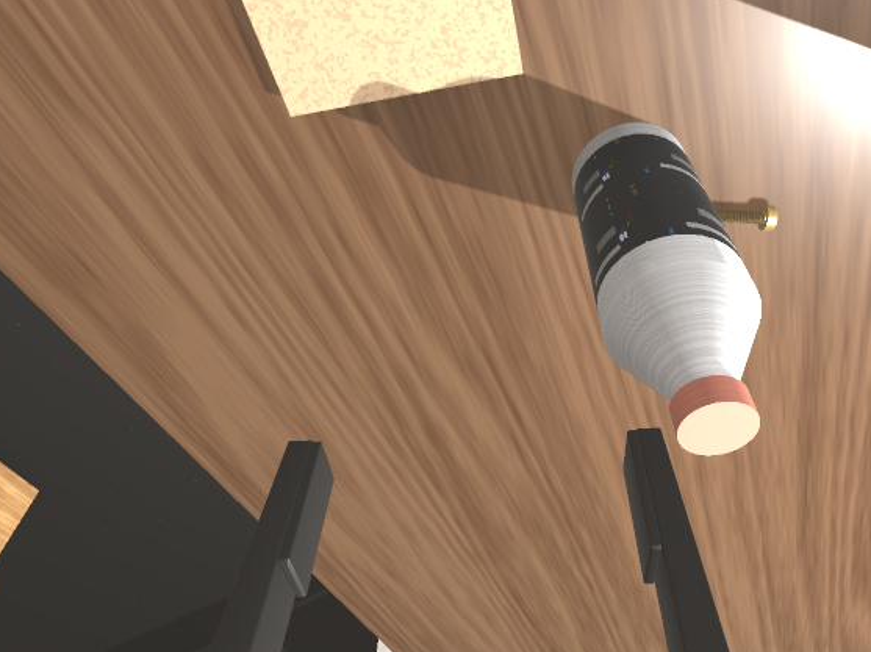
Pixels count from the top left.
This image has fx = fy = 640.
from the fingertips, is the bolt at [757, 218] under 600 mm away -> Yes
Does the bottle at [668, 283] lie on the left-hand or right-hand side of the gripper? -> right
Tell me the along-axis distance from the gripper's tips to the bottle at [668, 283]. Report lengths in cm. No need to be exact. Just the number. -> 11
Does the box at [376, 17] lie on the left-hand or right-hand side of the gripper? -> left
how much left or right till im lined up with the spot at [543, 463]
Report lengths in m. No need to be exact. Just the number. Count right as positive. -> 0.04
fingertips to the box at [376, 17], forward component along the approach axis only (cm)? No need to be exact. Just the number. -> 23
